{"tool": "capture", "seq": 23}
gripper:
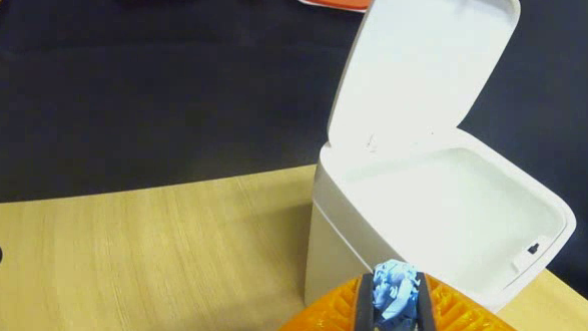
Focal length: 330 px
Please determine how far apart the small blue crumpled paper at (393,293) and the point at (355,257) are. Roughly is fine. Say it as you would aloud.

one hundred thirty-two millimetres

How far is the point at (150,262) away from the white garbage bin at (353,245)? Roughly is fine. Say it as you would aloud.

three hundred eighty-eight millimetres

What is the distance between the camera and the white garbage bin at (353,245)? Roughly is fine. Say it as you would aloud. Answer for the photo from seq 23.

two hundred forty-five millimetres

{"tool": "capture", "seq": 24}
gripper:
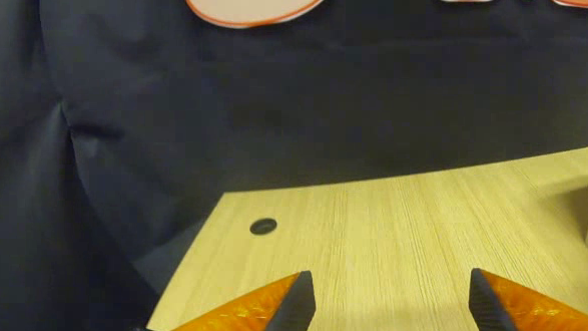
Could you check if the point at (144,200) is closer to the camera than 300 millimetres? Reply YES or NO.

NO

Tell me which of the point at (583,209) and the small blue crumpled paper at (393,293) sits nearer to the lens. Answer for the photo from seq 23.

the small blue crumpled paper at (393,293)

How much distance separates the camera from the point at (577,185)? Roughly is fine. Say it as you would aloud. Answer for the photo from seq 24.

three hundred eighty-five millimetres

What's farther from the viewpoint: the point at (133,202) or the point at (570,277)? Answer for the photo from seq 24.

the point at (133,202)

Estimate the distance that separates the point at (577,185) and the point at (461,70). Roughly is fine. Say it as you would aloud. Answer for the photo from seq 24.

three hundred twelve millimetres

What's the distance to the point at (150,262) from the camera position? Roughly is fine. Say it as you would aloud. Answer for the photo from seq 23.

four hundred seventy-three millimetres

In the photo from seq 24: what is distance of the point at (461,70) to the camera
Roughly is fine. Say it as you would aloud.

four hundred twenty-two millimetres

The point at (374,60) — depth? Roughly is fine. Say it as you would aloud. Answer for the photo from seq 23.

two hundred thirty-five millimetres

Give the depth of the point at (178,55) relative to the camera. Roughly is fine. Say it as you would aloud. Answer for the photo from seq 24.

four hundred sixty-four millimetres

